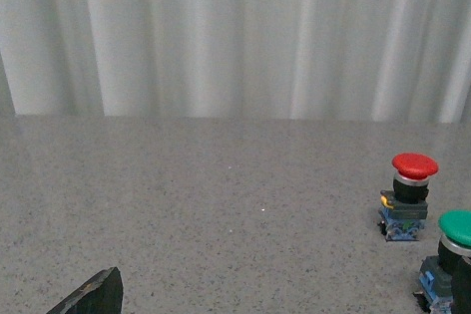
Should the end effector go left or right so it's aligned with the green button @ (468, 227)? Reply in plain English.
Pretty sure it's right.
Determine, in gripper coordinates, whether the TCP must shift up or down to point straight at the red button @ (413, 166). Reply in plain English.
In the end effector's frame, the vertical direction toward the red button @ (413, 166) is down.
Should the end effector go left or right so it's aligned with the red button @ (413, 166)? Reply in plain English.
Pretty sure it's right.
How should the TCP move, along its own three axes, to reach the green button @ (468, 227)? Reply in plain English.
Go 141 millimeters right, 82 millimeters down and 139 millimeters forward.
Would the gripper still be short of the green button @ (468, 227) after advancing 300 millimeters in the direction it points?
no
